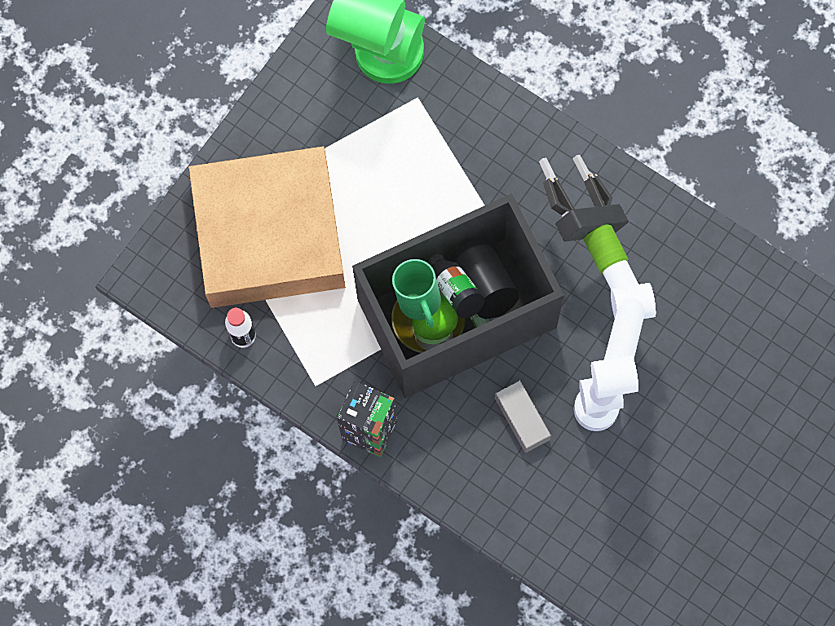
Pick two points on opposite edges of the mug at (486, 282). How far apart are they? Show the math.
Physical span: about 13.8 cm
Edges: (466, 242), (502, 313)
Span in pixels = sqrt((502 - 466)^2 + (313 - 242)^2) = 80 px
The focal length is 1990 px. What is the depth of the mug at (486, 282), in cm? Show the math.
Depth = focal length * physical span / span in pixels = 1990 * 13.8 / 80 = 343.3 cm
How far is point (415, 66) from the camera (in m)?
3.66
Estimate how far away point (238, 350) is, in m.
3.55
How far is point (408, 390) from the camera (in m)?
3.48
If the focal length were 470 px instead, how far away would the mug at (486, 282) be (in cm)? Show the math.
Depth = focal length * physical span / span in pixels = 470 * 13.8 / 80 = 81.1 cm
